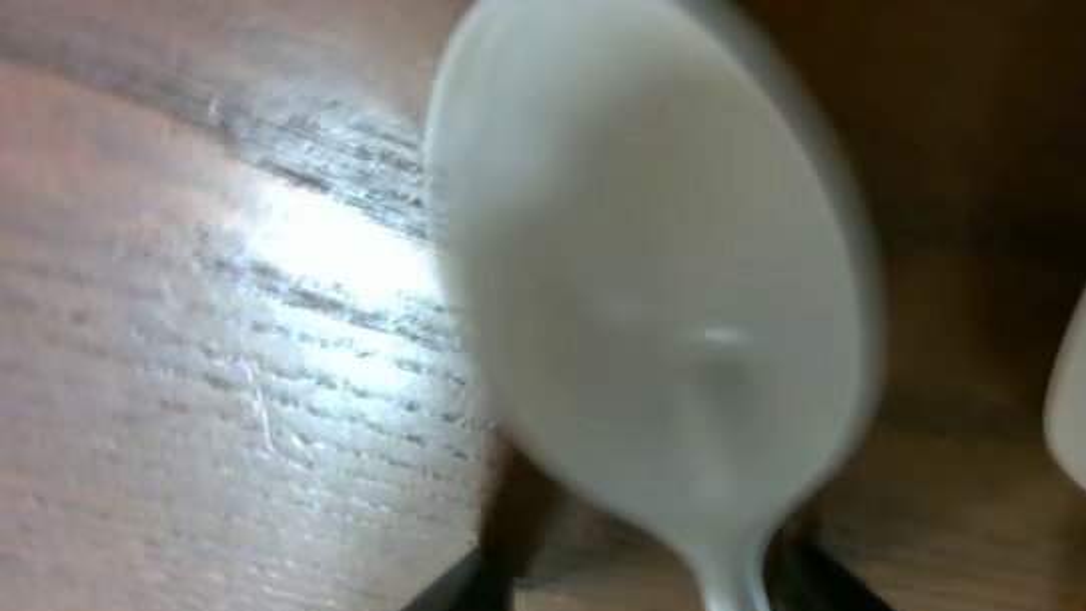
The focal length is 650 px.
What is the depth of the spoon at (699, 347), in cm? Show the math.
Actual size ≈ 4.4 cm
Edges: (490, 387), (878, 314)
Size in pixels = √((878 - 490)² + (387 - 314)²) = 395 px
Distance from the camera = focal length × actual size / size in pixels = 650 × 4.4 / 395 = 7.2 cm
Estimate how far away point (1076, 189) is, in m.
0.06
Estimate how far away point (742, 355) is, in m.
0.07
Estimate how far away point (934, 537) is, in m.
0.09
